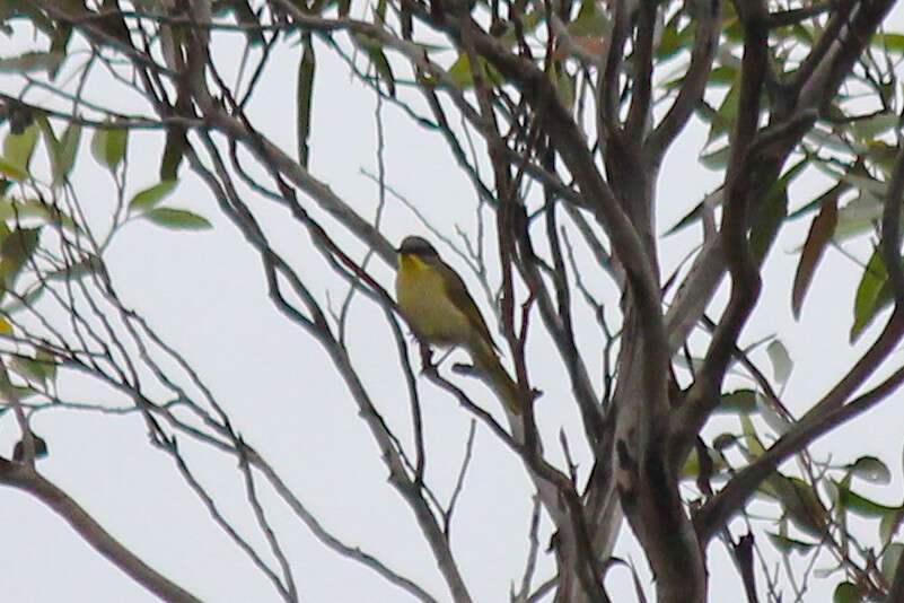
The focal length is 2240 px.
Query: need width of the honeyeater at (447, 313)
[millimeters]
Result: 55 mm.
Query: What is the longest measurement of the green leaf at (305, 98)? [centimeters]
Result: 8.4 cm.
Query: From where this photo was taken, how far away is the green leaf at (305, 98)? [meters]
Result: 1.420 m.
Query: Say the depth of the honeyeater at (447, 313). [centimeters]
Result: 188.5 cm.
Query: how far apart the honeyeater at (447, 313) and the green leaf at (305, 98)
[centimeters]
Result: 49.3 cm.
